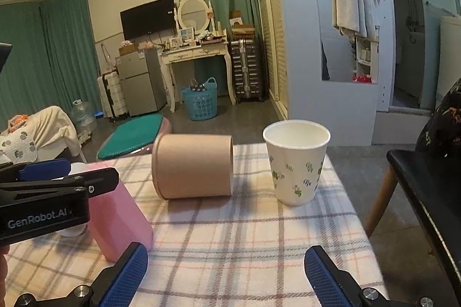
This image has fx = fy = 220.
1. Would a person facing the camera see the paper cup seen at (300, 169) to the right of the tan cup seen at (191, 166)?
No
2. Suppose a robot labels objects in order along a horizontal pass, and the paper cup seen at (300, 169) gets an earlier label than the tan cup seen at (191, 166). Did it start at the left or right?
Right
